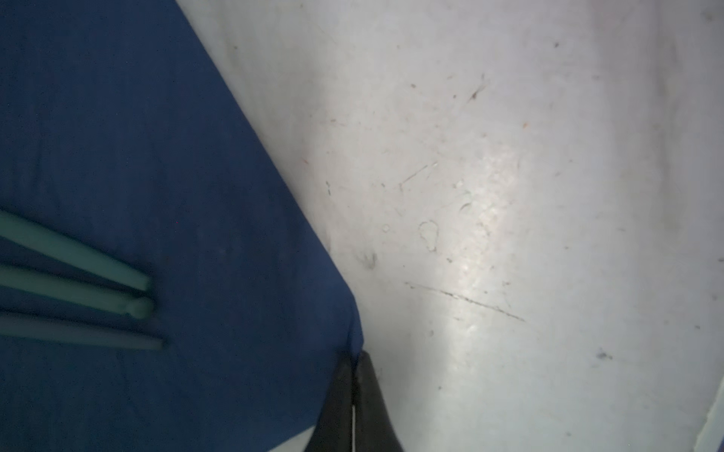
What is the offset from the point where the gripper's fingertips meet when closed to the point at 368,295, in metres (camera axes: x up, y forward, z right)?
(0.025, 0.001, 0.005)

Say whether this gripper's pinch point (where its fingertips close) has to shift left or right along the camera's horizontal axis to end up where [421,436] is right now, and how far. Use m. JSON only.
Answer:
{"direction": "right", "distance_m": 0.027}

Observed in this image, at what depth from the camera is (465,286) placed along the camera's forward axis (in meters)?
0.09

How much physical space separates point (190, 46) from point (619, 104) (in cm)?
14.2

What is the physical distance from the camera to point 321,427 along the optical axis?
2.45 inches

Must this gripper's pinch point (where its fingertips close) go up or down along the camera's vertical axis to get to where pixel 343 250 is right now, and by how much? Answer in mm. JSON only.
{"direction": "up", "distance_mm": 41}

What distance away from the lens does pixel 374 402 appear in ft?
0.23

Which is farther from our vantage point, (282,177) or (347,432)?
(282,177)

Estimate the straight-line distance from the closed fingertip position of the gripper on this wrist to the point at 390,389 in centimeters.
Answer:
1.8

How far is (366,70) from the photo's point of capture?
0.09 m

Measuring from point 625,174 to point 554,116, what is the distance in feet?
0.09

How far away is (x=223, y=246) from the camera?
3.79 inches

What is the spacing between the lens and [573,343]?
0.296 feet

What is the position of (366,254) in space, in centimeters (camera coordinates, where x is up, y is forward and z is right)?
(-1.1, 9.3, 0.4)

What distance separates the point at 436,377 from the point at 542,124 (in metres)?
0.09

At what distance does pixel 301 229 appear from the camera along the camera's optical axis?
9.3 cm

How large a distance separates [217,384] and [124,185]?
0.267 ft

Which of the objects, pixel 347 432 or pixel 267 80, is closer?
pixel 347 432

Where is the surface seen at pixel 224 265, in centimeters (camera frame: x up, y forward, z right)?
(-1.5, 9.7, -5.0)

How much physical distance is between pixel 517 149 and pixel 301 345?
101 millimetres

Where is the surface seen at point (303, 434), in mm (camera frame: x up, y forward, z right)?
(-82, 105, -21)

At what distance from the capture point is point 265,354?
0.10m

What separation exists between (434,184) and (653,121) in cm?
6.9

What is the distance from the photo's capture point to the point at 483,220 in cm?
8.8
